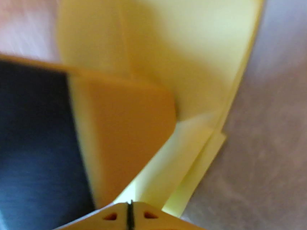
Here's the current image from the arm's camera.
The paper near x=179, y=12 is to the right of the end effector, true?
Yes
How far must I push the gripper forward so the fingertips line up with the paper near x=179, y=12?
20 mm
